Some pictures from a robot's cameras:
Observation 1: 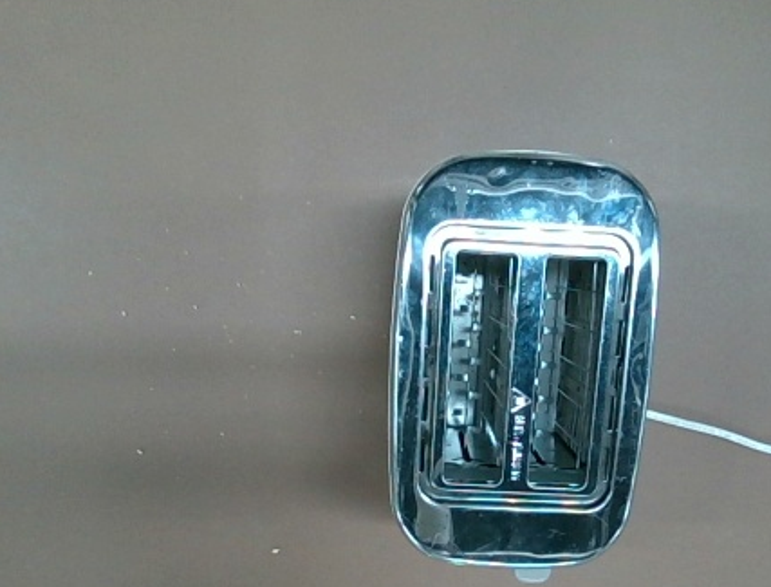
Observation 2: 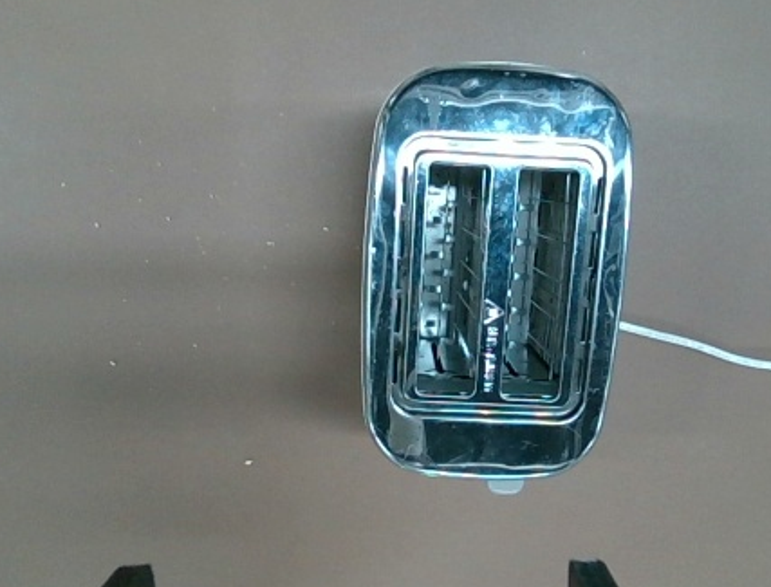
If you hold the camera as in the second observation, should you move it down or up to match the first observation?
Up
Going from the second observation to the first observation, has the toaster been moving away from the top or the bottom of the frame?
The top
